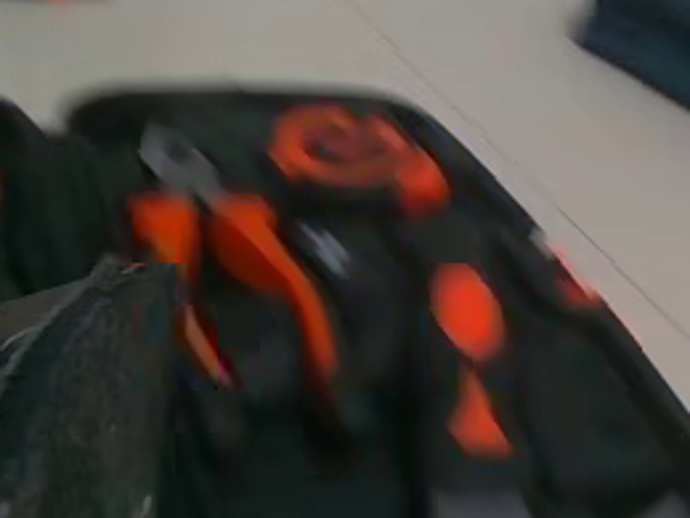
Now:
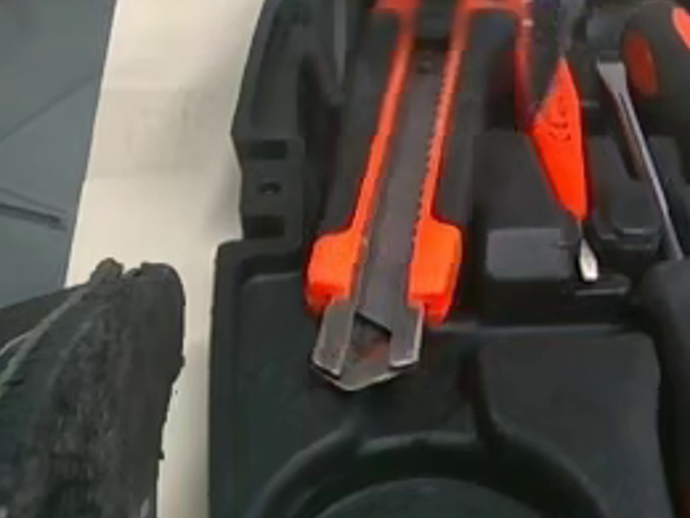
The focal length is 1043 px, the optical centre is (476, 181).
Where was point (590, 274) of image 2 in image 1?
out of view
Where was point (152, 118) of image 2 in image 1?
out of view
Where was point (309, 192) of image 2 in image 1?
out of view
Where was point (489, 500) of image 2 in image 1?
out of view
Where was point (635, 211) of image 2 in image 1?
out of view
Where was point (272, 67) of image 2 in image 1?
out of view
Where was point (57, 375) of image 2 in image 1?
on the gripper
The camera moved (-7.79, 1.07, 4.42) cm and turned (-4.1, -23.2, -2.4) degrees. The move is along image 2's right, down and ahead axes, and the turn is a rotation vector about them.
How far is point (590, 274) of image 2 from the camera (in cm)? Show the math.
In image 1: out of view, so can't triangulate
Estimated depth ≈ 23.0 cm
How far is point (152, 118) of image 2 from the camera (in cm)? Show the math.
In image 1: out of view, so can't triangulate
Estimated depth ≈ 28.7 cm
